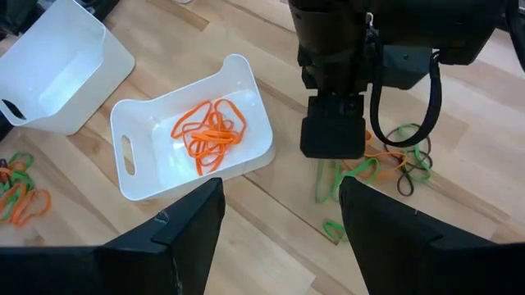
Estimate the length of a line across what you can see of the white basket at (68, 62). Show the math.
Physical size ≈ 16.2 cm
Edges: (20, 38), (95, 110)
Apparent size = √((95 − 20)² + (110 − 38)²) = 104 px
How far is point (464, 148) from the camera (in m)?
0.326
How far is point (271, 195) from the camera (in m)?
0.360
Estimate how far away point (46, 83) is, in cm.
48.4
